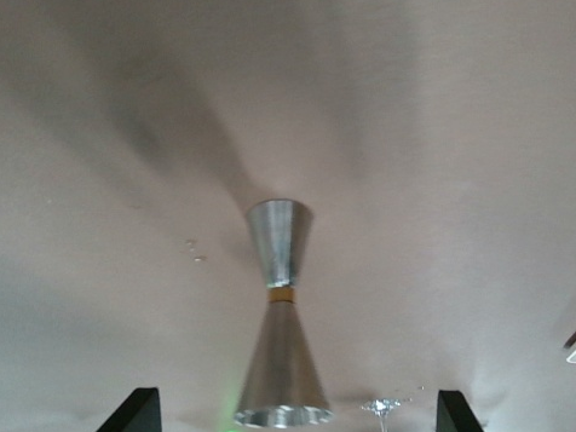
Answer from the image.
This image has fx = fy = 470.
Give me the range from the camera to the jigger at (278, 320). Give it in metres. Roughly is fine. About 0.25 m.
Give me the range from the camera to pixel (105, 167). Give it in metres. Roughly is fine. About 0.24 m.
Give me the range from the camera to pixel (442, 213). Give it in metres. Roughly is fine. About 0.28 m.
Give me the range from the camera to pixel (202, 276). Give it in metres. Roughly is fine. About 0.34 m.
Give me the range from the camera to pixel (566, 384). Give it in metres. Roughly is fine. About 0.73 m.
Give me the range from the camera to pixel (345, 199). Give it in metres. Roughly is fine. About 0.27 m.
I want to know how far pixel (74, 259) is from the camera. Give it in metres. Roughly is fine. About 0.31 m.
